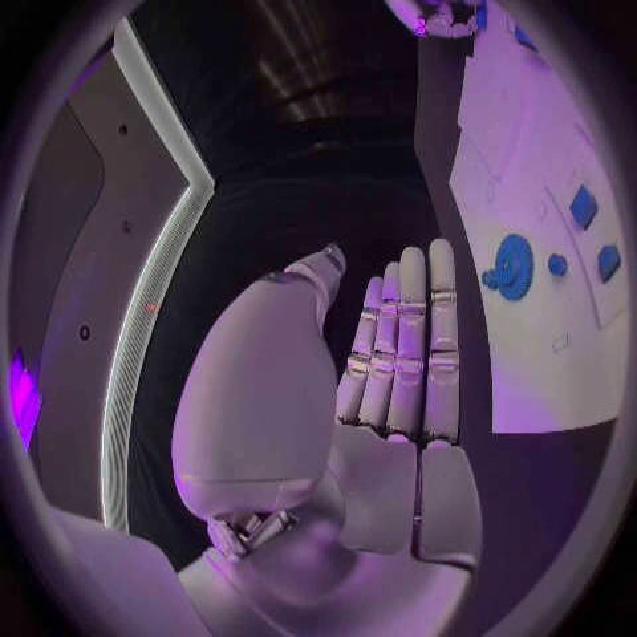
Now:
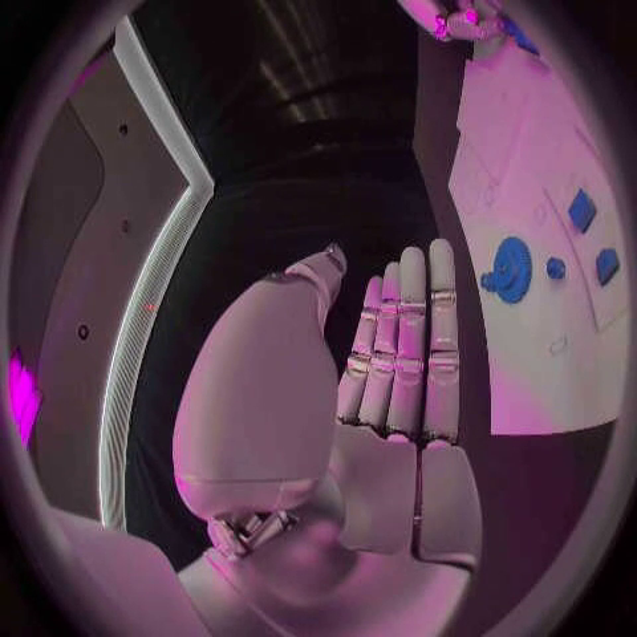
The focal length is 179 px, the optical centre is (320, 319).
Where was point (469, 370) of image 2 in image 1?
[469, 369]
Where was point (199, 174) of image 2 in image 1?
[199, 174]
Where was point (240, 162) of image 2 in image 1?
[240, 162]
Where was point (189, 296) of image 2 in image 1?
[189, 296]
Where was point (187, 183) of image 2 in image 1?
[187, 183]
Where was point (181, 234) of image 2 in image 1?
[181, 234]
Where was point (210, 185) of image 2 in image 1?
[210, 184]
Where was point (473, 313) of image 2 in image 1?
[473, 312]
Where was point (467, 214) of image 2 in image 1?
[468, 212]
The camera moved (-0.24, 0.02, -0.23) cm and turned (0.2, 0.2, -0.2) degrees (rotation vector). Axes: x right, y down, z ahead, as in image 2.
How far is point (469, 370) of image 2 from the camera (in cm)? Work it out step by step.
In image 1: (469, 369)
Lens distortion: too large to triangulate
Estimated depth ≈ 24.2 cm
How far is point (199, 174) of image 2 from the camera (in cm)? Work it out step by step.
In image 1: (199, 174)
Lens distortion: too large to triangulate
Estimated depth ≈ 122.5 cm
